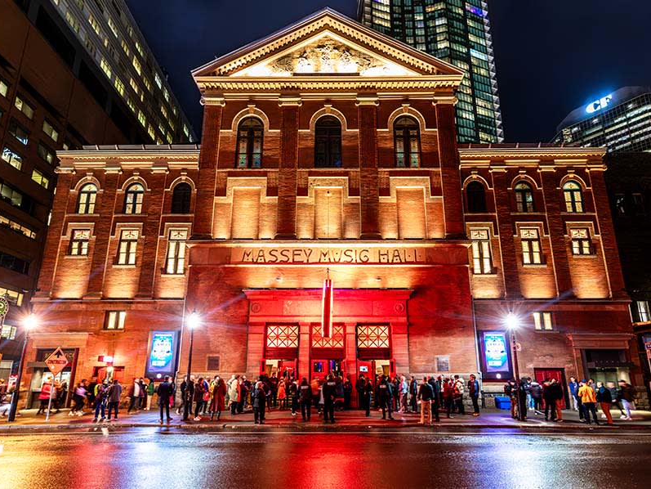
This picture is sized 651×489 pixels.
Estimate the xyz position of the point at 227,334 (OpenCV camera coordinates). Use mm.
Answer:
(-5941, 5469, 26872)

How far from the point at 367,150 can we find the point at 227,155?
9649 mm

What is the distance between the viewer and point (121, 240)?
32.2 meters

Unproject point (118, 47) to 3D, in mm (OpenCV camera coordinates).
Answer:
(-30708, -29318, 65953)

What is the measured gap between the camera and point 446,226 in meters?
28.6

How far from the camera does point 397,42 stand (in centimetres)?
3130

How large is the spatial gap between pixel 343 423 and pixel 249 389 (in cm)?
791

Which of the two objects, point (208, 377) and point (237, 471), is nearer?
point (237, 471)

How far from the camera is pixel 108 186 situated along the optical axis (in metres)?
33.2

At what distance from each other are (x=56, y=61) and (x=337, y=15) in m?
34.3

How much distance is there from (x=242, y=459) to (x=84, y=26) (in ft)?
206

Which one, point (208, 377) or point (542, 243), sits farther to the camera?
point (542, 243)

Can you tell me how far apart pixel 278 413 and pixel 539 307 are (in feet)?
62.0

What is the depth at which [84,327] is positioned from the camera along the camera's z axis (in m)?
30.3

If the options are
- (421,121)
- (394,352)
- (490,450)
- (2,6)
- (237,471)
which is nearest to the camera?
(237,471)

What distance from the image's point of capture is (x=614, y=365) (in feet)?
91.2

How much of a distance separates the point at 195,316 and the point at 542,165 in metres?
26.8

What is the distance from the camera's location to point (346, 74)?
31.6m

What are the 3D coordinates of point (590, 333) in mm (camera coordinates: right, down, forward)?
(17479, 5851, 29170)

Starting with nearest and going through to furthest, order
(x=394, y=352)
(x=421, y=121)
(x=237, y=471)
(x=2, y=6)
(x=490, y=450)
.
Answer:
(x=237, y=471) → (x=490, y=450) → (x=394, y=352) → (x=421, y=121) → (x=2, y=6)

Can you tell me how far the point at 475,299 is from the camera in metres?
30.3

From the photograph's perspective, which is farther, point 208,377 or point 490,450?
point 208,377

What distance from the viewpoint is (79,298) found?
30955 mm
